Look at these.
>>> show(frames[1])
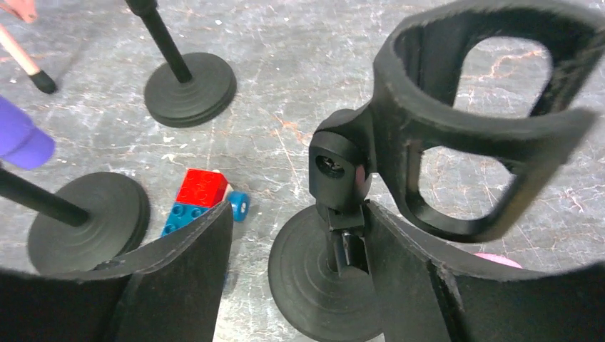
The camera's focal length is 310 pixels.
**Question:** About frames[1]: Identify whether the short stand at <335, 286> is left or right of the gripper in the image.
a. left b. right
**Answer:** b

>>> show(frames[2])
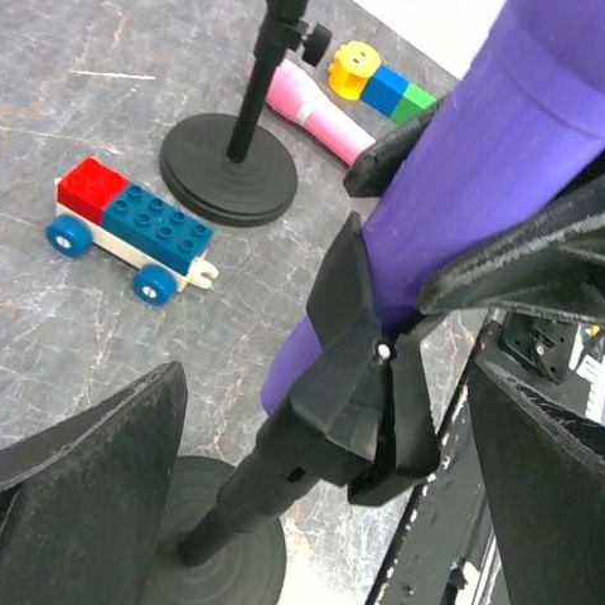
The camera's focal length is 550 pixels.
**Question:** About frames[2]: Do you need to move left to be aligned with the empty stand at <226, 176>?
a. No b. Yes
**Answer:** b

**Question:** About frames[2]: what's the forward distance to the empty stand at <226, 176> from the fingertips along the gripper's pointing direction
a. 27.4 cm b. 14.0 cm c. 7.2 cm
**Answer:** a

